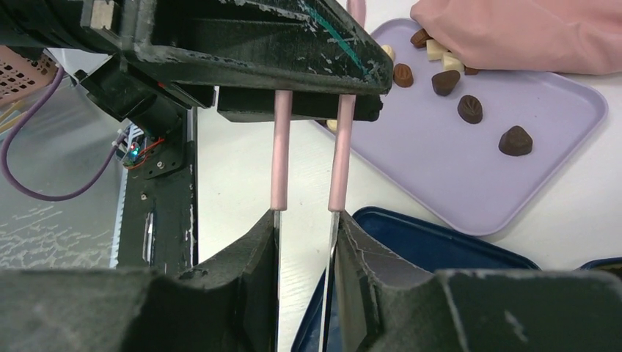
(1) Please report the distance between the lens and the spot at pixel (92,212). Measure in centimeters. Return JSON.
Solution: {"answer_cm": 48.6}
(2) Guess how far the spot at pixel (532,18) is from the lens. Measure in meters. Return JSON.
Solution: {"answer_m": 0.344}
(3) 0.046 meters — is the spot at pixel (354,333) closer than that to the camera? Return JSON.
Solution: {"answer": false}
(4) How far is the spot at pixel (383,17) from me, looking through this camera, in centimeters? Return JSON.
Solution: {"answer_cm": 50.8}
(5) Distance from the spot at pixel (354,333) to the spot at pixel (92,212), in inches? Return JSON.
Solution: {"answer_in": 21.2}
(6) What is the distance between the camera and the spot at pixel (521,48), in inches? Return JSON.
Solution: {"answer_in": 13.7}
